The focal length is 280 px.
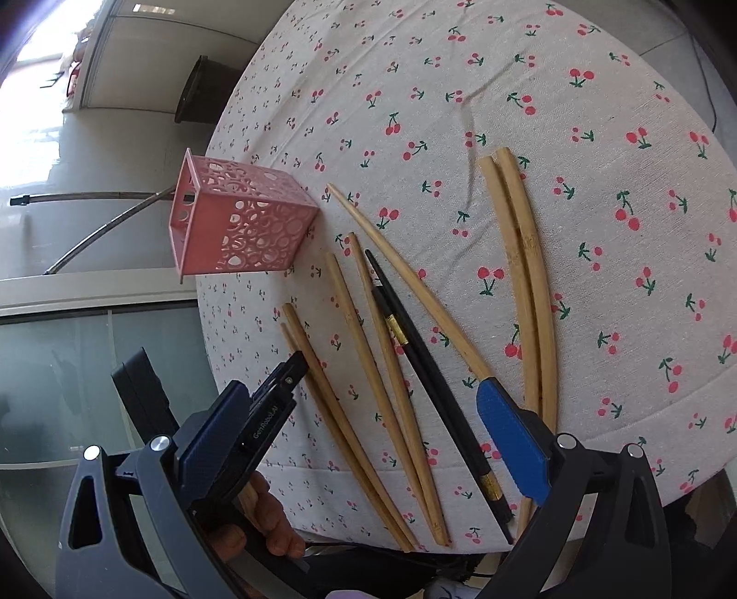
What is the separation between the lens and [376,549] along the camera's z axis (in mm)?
202

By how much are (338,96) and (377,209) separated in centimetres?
12.1

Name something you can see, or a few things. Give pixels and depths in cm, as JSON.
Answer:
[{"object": "fanned chopsticks", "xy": [521, 258], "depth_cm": 11.8}, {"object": "holder", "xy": [240, 221], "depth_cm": 18.0}]

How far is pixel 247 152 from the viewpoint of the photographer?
0.29 meters

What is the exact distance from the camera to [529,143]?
0.11m

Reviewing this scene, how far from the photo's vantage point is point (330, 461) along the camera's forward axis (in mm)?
234

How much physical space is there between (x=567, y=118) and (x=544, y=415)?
150 millimetres

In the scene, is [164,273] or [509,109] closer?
[509,109]

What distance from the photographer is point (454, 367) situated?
150mm

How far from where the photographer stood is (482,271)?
137 mm

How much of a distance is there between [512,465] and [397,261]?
125mm

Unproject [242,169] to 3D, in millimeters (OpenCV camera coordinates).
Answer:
(-98, -110, 198)

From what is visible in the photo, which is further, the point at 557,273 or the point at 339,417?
the point at 339,417

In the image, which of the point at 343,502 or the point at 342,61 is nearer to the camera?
the point at 342,61

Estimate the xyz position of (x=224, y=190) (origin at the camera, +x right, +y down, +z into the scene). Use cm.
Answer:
(-9.1, -7.5, 15.9)

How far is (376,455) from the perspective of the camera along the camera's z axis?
0.20 metres

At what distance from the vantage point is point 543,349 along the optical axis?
4.42 inches

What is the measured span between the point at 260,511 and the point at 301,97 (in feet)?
1.16
